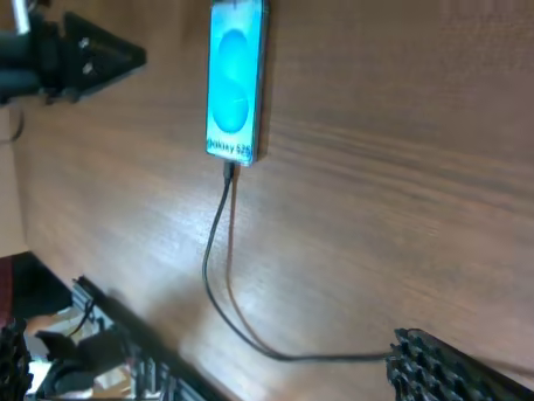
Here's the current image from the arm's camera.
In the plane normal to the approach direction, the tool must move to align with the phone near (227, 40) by 0.5 in right and 2.7 in up.
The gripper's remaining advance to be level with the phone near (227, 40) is 12.7 in.
